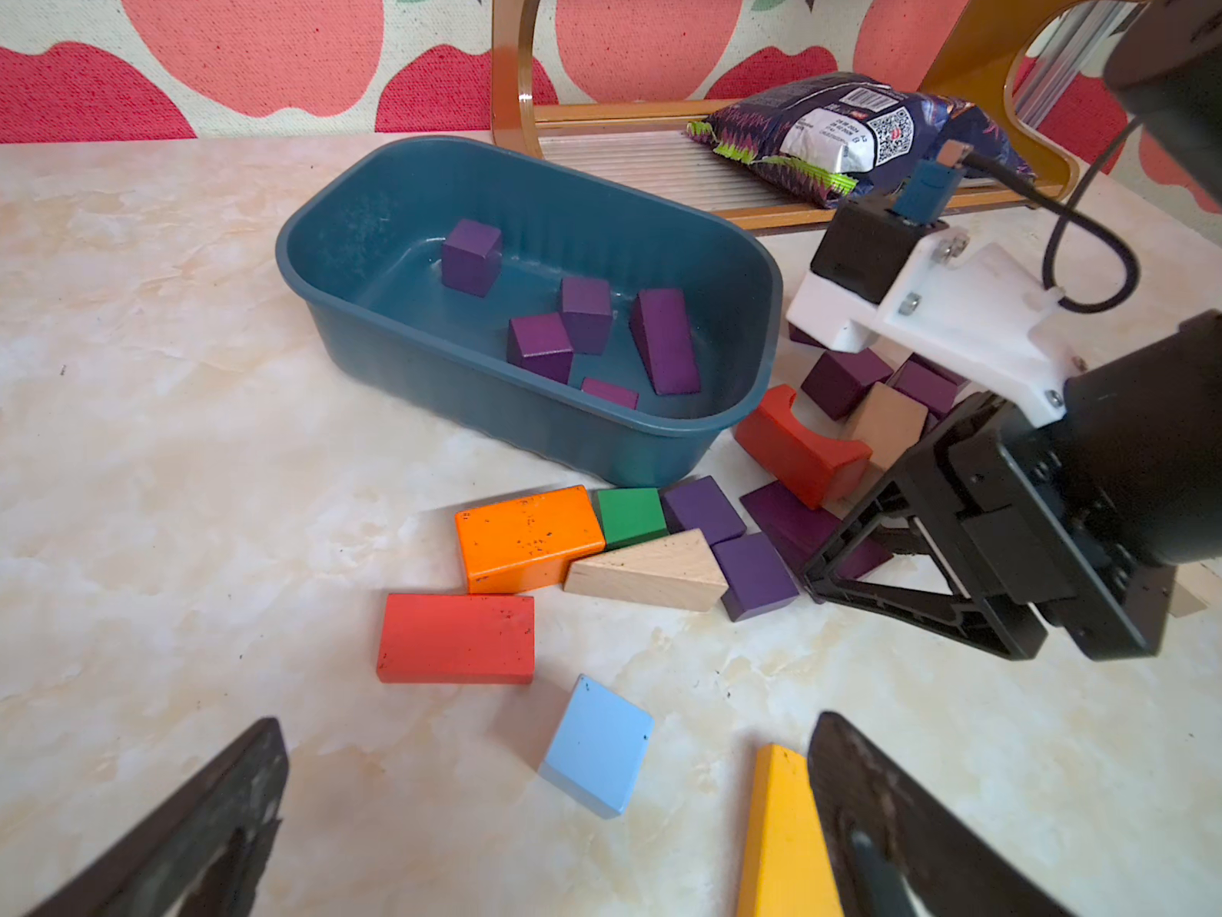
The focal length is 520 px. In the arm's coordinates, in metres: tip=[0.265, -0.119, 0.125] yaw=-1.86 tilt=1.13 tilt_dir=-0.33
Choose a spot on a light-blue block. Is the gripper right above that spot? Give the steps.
Light-blue block: pixel (599, 745)
Spot straight below the gripper: (511, 803)
Gap right in the picture: about 0.027 m
Gap up in the picture: about 0.013 m
Picture right, in the arm's axes = (cos(yaw), sin(yaw)) = (cos(-1.86), sin(-1.86)) = (-0.285, -0.958)
Picture up, in the arm's axes = (-sin(yaw), cos(yaw)) = (0.958, -0.285)
Move = gap right * picture right + gap up * picture up = 0.027 * (-0.285, -0.958) + 0.013 * (0.958, -0.285) = (0.005, -0.030) m
New position = tip + move = (0.265, -0.119) + (0.005, -0.030) = (0.270, -0.149) m
Distance to move = sqrt(0.005^2 + (-0.030)^2) = 0.030 m
Lined up (within 0.02 m)? 0.030 >= 0.02, so no
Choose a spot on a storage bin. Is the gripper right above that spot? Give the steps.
Storage bin: pixel (420, 378)
Spot straight below the gripper: (511, 803)
Gap right in the picture: about -0.053 m
Gap up in the picture: about 0.160 m
Picture right, in the arm's axes = (cos(yaw), sin(yaw)) = (cos(-1.86), sin(-1.86)) = (-0.285, -0.958)
Picture up, in the arm's axes = (-sin(yaw), cos(yaw)) = (0.958, -0.285)
Move = gap right * picture right + gap up * picture up = -0.053 * (-0.285, -0.958) + 0.160 * (0.958, -0.285) = (0.168, 0.005) m
New position = tip + move = (0.265, -0.119) + (0.168, 0.005) = (0.433, -0.114) m
Distance to move = sqrt(0.168^2 + 0.005^2) = 0.168 m
Lined up (within 0.02 m)? 0.168 >= 0.02, so no
